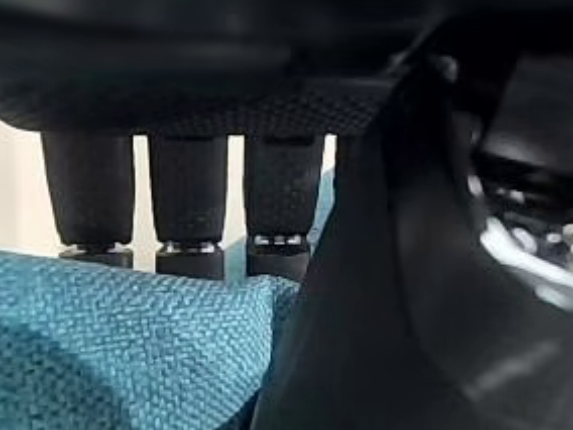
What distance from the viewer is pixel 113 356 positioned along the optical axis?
0.310 ft

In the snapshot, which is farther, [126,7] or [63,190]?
[63,190]

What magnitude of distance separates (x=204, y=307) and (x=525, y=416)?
5.2 centimetres

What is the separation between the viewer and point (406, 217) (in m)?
0.065

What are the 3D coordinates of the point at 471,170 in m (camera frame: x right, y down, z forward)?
(0.019, -0.005, 0.065)

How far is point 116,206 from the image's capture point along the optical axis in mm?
125

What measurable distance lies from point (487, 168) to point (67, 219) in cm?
8.7

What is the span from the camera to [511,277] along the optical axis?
5.9 centimetres

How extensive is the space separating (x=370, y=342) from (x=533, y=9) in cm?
4.0

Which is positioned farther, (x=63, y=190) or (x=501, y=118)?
(x=63, y=190)

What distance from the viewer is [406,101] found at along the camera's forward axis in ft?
0.230

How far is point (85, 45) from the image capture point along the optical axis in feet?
0.214

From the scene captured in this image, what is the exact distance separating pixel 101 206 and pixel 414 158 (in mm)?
76

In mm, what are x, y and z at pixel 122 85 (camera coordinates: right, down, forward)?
(-20, -16, 74)

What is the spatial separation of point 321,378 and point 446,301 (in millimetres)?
25

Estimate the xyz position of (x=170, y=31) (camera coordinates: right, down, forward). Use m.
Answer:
(-0.012, -0.020, 0.064)

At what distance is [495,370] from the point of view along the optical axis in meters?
0.064

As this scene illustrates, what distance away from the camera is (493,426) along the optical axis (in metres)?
0.067

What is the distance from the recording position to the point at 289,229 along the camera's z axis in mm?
135

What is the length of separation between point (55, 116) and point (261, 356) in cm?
4.9
